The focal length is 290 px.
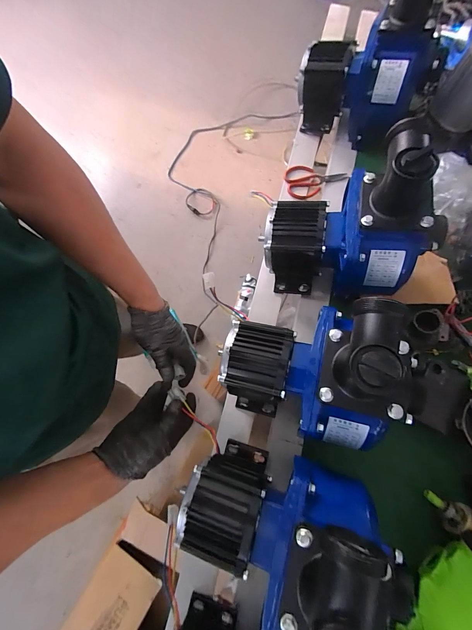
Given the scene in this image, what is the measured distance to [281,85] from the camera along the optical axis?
1.701 metres

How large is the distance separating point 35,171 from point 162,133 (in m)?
1.677

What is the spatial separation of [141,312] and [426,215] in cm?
42.6

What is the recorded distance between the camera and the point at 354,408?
13.79 inches

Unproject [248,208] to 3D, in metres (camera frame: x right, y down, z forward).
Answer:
(0.066, -0.559, 1.511)

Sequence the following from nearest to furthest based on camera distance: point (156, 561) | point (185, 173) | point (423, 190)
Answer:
point (423, 190), point (156, 561), point (185, 173)

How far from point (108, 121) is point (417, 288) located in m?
1.896

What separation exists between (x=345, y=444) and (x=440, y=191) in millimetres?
564

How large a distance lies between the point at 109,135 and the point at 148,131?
220mm

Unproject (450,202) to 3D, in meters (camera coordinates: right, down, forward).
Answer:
(0.450, -0.235, 0.604)

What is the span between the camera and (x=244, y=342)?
1.538 feet

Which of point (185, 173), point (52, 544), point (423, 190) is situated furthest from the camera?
point (185, 173)

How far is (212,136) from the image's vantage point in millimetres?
1626

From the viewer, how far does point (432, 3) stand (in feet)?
1.604

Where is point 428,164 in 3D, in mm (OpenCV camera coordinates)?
(228, -177, 340)

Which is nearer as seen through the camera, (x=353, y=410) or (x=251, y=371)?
(x=353, y=410)

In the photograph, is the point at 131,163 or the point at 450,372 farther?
the point at 131,163

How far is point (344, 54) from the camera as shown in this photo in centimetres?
63.6

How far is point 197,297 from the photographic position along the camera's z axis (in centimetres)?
145.4

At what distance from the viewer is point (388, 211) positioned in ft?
1.393

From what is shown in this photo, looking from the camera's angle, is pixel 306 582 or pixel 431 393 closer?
pixel 306 582

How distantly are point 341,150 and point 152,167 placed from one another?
1190mm

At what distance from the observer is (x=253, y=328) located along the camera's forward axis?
0.481 m
